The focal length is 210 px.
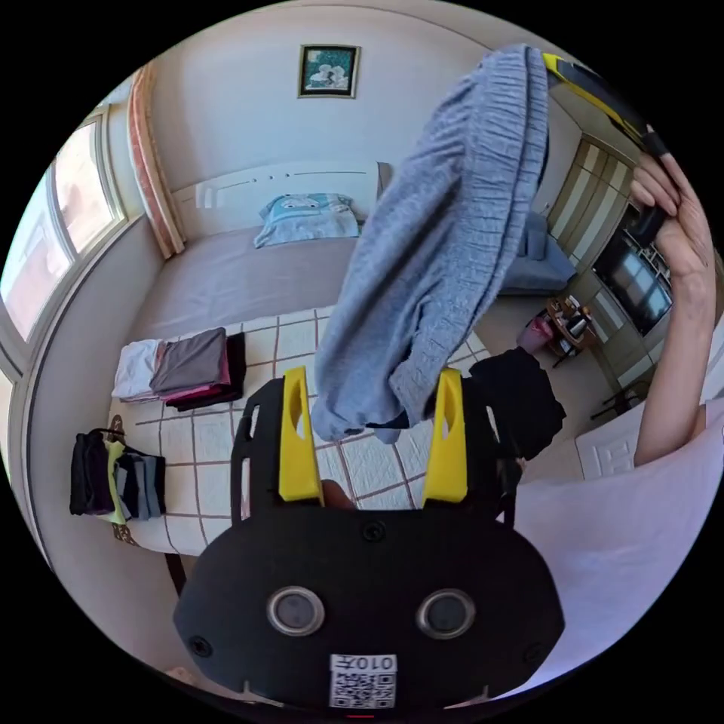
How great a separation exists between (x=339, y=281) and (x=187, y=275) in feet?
4.10

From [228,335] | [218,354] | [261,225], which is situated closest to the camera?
[218,354]

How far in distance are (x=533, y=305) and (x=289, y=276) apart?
3217 millimetres

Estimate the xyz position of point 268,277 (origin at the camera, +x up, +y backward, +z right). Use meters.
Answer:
(0.608, -1.263, -0.633)

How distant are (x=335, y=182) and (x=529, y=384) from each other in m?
2.33

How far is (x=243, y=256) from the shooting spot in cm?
138.4

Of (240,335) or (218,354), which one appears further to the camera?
(240,335)

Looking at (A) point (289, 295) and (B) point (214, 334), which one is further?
(A) point (289, 295)

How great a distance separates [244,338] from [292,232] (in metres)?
1.12

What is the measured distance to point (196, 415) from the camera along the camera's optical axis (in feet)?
2.51

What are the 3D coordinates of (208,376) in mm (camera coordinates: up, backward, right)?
(-30, -668, -580)

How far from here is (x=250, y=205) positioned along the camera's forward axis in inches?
59.82

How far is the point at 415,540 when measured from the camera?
0.04 metres

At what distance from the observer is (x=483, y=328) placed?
2.03 m

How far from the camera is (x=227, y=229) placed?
5.278ft

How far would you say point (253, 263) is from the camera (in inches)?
52.67

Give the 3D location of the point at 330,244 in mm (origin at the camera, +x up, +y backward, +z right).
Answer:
(1006, -1539, -265)

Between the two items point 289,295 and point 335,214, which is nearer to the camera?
point 289,295

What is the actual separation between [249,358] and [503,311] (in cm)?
271.1

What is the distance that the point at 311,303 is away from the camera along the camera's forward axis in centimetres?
116.4

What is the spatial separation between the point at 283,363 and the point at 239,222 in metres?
1.81

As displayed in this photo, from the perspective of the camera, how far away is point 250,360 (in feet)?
3.07

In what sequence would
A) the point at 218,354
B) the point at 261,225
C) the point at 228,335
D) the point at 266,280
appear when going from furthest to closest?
the point at 261,225, the point at 266,280, the point at 228,335, the point at 218,354
